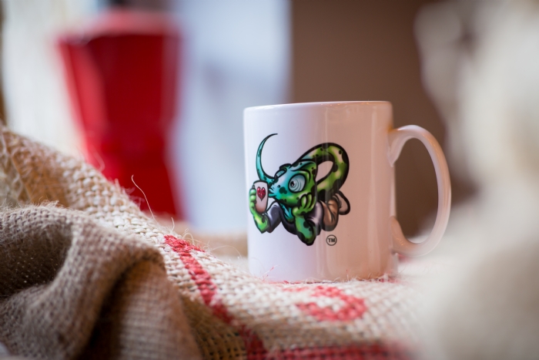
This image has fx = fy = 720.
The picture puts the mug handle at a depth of 405 mm.
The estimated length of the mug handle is 73 mm.
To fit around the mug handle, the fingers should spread 38 mm.
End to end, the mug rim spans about 80 mm.
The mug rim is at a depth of 397 mm.
